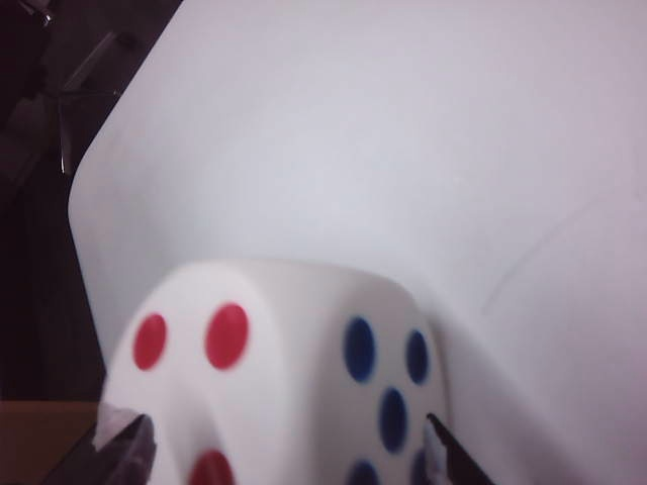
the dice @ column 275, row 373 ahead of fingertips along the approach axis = 1.1 centimetres
